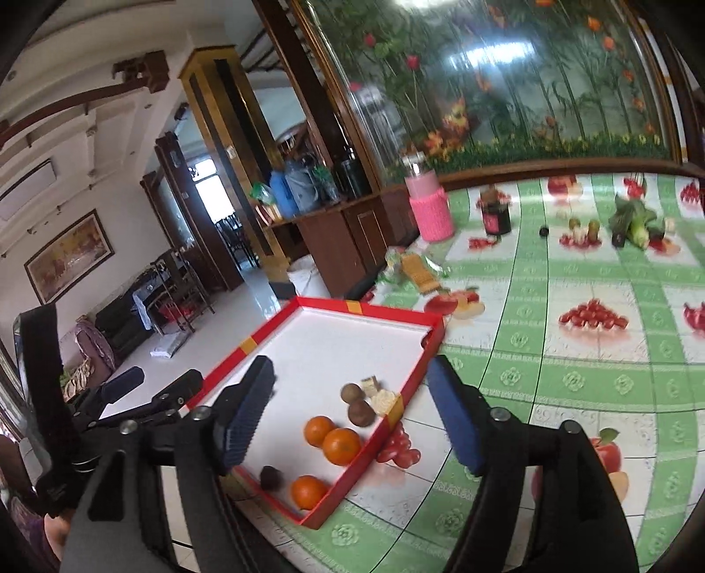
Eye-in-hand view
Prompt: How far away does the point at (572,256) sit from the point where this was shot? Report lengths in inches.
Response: 12.5 inches

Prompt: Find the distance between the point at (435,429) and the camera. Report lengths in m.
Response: 0.208 meters

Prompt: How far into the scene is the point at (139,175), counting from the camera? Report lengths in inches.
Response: 134.6 inches

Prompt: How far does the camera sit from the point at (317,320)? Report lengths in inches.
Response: 16.7 inches

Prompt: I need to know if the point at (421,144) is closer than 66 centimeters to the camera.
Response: no

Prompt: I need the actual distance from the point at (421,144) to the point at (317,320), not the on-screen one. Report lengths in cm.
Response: 122.8 centimeters

